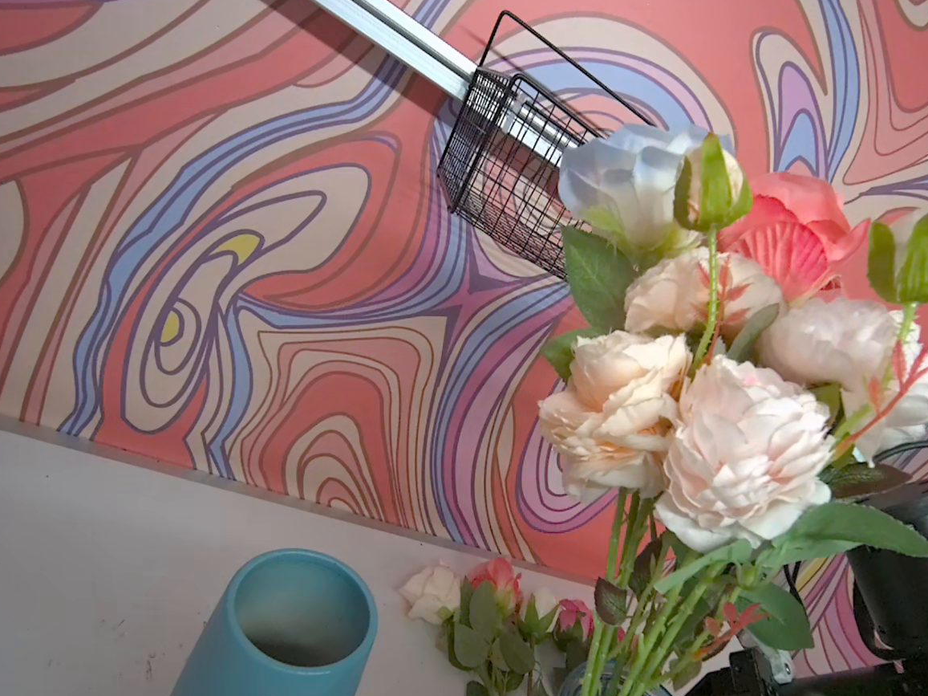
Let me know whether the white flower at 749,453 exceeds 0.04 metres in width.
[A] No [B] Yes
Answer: [B]
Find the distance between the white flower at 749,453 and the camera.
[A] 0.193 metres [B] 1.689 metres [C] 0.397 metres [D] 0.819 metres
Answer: [A]
